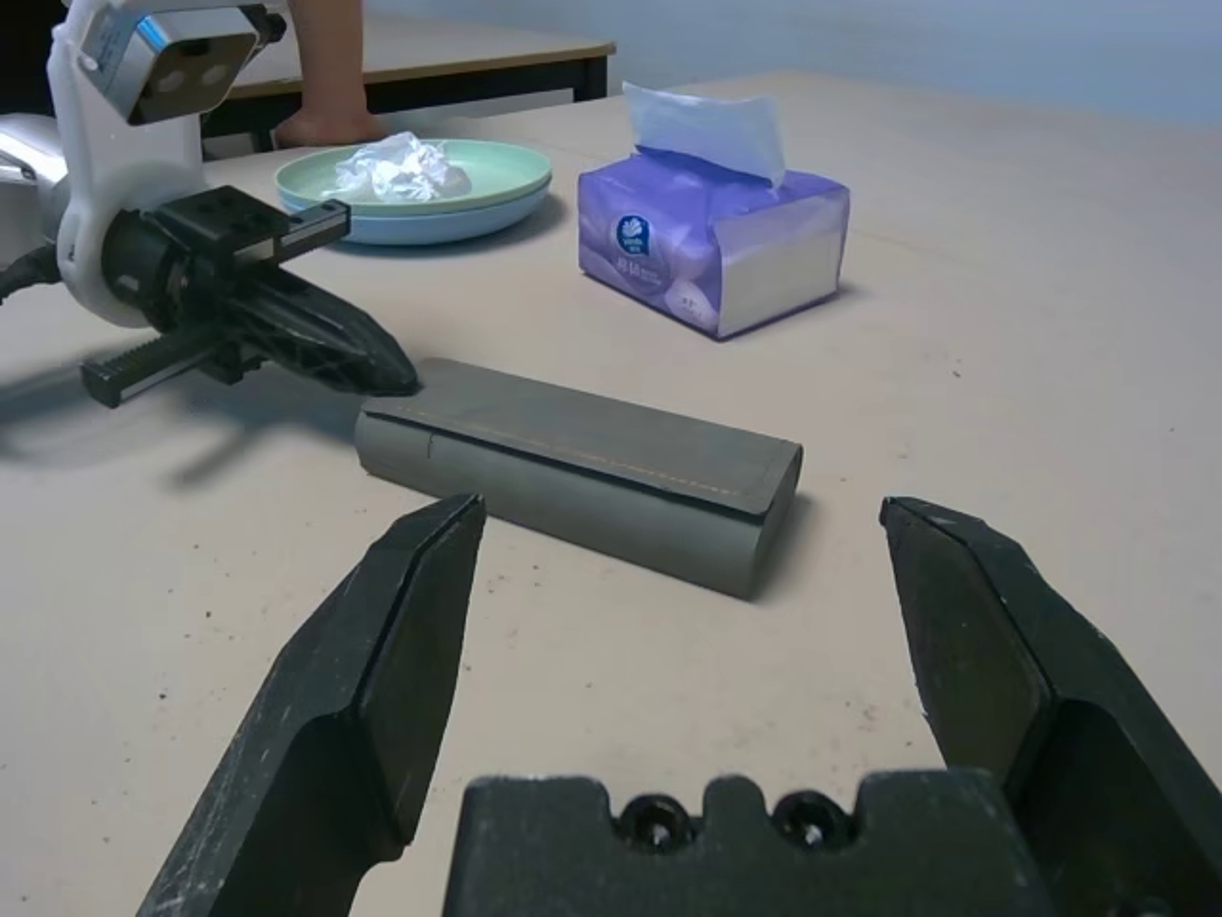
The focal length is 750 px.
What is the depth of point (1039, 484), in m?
0.28
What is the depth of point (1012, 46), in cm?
123.8
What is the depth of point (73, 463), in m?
0.28
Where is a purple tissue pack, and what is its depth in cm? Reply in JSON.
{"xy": [715, 243], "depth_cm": 35.4}
